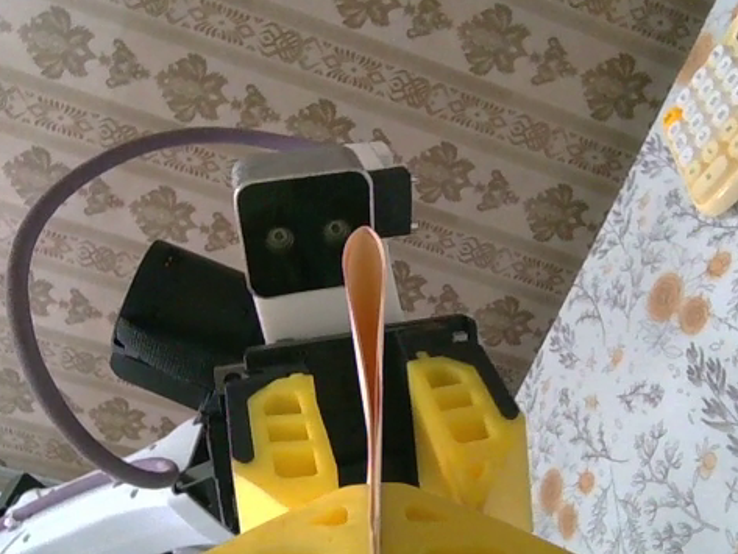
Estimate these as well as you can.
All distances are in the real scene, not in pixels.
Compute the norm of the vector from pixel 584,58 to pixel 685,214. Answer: approximately 22 cm
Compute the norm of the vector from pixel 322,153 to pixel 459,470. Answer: approximately 11 cm
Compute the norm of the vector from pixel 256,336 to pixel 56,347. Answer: approximately 56 cm
